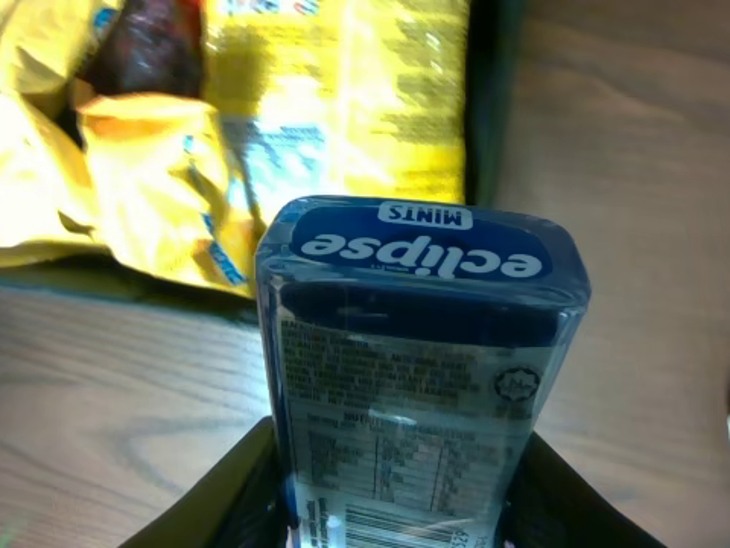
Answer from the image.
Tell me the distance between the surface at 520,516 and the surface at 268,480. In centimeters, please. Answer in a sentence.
I get 4.1 centimetres.

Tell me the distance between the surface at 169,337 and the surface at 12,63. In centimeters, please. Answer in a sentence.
I get 15.2 centimetres.

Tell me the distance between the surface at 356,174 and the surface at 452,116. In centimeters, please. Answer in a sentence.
I get 3.8 centimetres.

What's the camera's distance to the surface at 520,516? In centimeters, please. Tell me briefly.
About 7.6 centimetres from the camera.

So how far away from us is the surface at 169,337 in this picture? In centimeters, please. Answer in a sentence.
The camera is 27.0 centimetres from the surface at 169,337.

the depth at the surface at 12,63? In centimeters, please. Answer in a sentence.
It's roughly 15.5 centimetres from the lens.

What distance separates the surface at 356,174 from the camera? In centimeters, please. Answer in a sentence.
The camera is 17.0 centimetres from the surface at 356,174.

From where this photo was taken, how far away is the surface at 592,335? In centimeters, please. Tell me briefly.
About 22.3 centimetres from the camera.

